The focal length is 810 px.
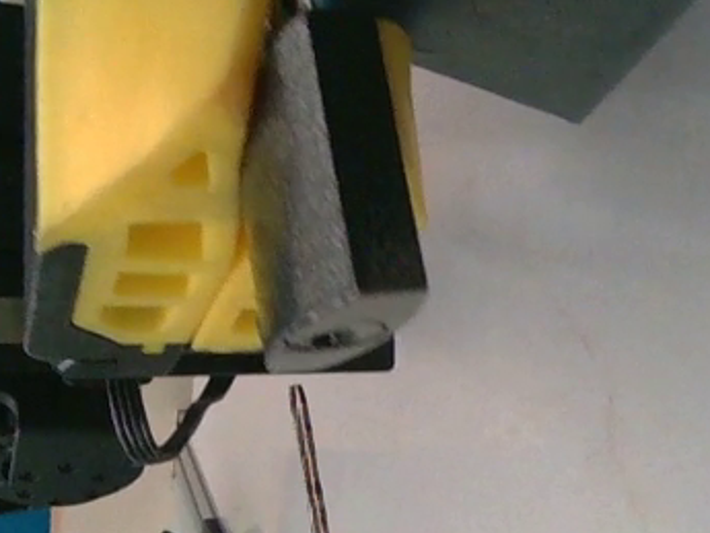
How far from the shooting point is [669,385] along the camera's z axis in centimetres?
17.9

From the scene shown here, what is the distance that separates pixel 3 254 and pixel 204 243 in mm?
65

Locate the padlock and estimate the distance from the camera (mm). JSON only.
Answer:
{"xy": [338, 161], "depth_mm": 75}

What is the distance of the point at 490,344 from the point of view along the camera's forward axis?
0.833 ft

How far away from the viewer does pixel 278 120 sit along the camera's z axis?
0.086 meters

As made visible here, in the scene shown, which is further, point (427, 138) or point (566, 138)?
point (427, 138)

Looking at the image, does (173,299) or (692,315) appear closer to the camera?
(173,299)

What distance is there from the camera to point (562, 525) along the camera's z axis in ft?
0.690

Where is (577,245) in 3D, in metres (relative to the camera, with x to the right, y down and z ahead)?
(0.059, -0.005, 0.217)

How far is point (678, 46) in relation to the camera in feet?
0.618

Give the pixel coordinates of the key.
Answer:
(311, 501)

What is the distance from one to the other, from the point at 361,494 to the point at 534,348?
146mm

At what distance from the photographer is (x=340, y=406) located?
0.381 m

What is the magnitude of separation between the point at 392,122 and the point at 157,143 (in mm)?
28

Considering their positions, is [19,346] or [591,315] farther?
[591,315]

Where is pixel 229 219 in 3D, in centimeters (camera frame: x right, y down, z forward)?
(-1.6, -0.6, 10.2)

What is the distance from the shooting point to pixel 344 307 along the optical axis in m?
0.075

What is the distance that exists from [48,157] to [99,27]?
0.016m

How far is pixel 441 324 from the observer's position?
0.288 meters
